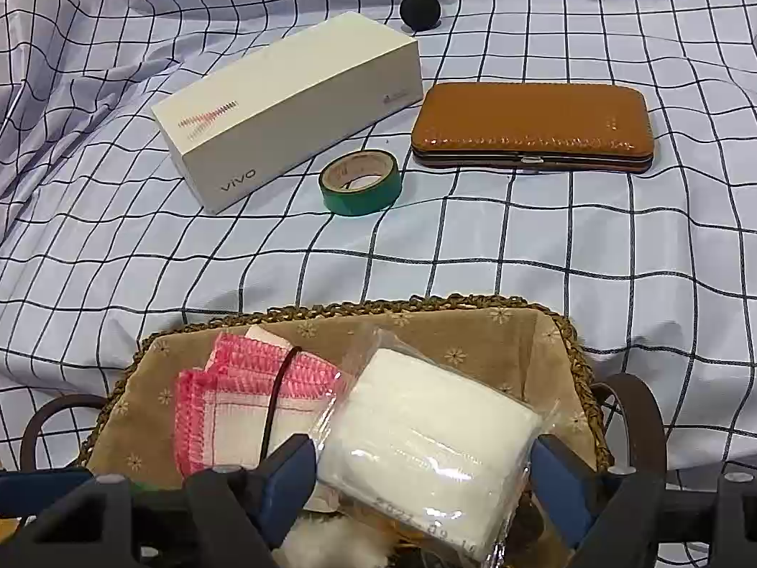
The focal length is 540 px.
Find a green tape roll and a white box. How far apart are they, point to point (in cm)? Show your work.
Green tape roll: pixel (369, 163), depth ≈ 32.0 cm
White box: pixel (273, 108), depth ≈ 31.2 cm
Gap in the image plane ≈ 7.2 cm
Depth gap = 32.0 - 31.2 = 0.8 cm
Straight-line distance = sqrt(gap in the image plane^2 + depth gap^2) = sqrt(7.2^2 + 0.8^2) = 7.2 cm
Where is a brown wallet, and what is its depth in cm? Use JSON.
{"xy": [556, 127], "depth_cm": 31.1}
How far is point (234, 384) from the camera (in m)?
0.226
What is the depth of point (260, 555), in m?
0.064
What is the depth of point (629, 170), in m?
0.298
